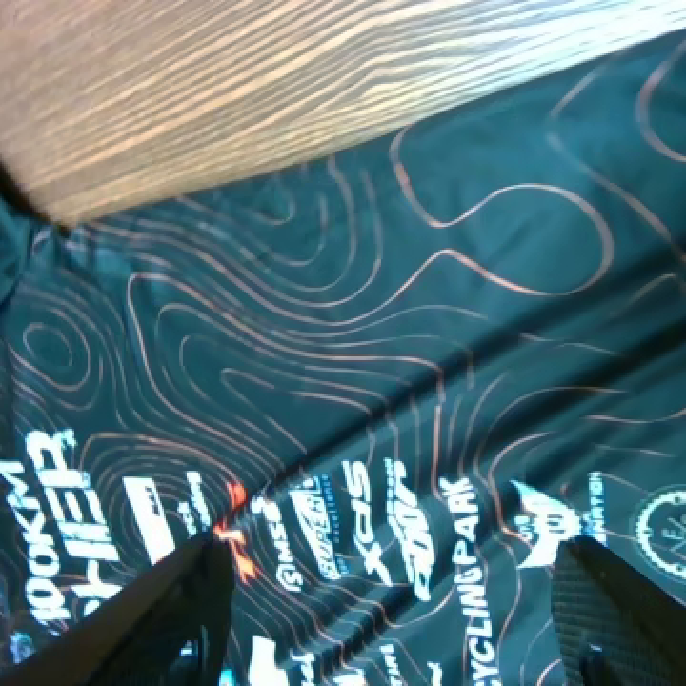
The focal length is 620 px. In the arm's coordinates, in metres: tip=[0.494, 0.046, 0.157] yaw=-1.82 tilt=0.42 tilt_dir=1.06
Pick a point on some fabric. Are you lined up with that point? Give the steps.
Fabric: at (606, 313)
Where the gripper would land: (561, 307)
Offset right in the picture ≈ 0.017 m
Offset up in the picture ≈ -0.001 m
Picture right, in the arm's axes = (cos(yaw), sin(yaw)) = (cos(-1.82), sin(-1.82)) = (-0.247, -0.969)
Picture up, in the arm's axes = (-sin(yaw), cos(yaw)) = (0.969, -0.247)
Move = offset right * picture right + offset up * picture up = 0.017 * (-0.247, -0.969) + (-0.001) * (0.969, -0.247) = (-0.005, -0.016) m
Goal = tip + move = (0.494, 0.046) + (-0.005, -0.016) = (0.489, 0.030) m
Distance to move = sqrt((-0.005)^2 + (-0.016)^2) = 0.017 m
Lined up (within 0.02 m)? 0.017 < 0.02, so yes
